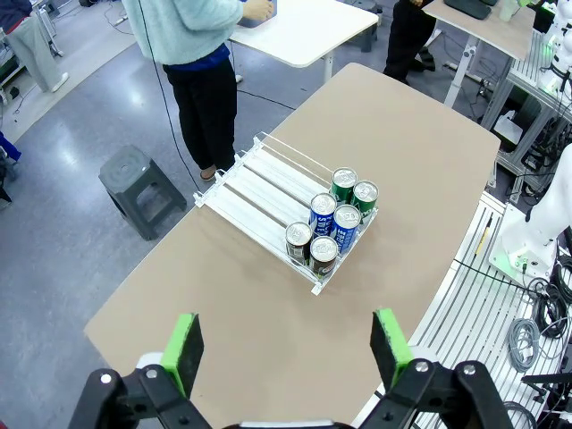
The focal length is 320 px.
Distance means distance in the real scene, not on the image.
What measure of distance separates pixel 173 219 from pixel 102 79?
1948mm

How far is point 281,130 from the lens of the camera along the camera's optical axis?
89.6 cm

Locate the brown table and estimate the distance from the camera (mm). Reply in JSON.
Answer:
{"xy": [269, 305], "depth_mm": 670}

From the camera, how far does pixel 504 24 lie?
1.317 metres

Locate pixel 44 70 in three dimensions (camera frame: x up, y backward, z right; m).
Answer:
(1.481, -2.324, -2.438)

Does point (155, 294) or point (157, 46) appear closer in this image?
point (155, 294)

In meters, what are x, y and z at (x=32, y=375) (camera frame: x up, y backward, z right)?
(-0.949, -1.314, -1.521)

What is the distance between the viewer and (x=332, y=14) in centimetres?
126.1

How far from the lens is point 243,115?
220.9cm

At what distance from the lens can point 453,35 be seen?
277.5 cm

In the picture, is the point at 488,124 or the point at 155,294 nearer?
the point at 155,294

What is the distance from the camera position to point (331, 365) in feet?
1.987

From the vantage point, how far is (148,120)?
2234mm

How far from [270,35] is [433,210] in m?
0.948

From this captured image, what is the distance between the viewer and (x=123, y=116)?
2.280 metres

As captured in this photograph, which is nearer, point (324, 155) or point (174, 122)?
point (324, 155)

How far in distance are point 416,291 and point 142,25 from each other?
3.908 ft

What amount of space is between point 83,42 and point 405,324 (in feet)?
14.765
